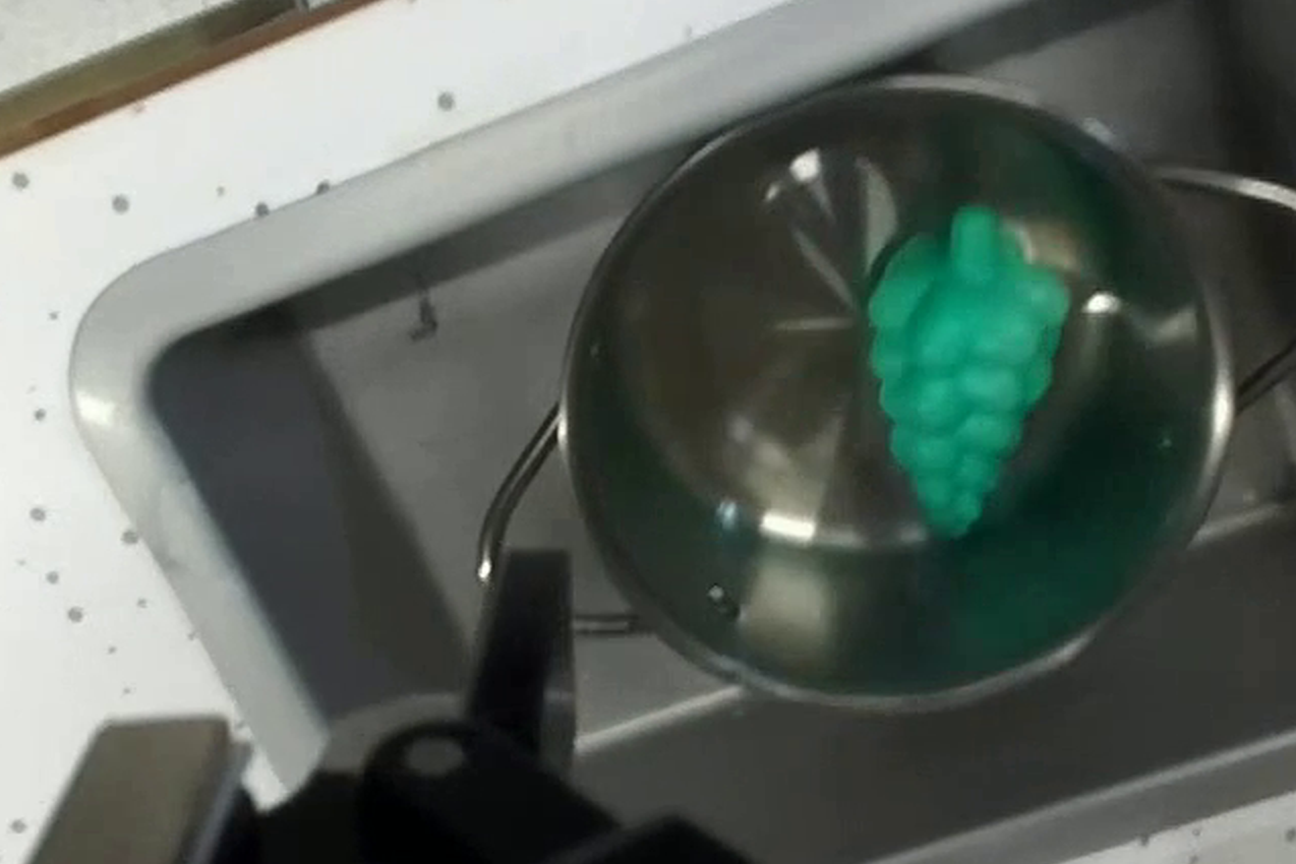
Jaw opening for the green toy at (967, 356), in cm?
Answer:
3.6 cm
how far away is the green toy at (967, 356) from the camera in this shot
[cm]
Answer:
The depth is 28.7 cm.
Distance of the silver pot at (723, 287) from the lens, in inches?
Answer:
11.8 in or so.
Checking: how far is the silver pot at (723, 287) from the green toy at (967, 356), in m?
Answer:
It comes to 0.051 m.
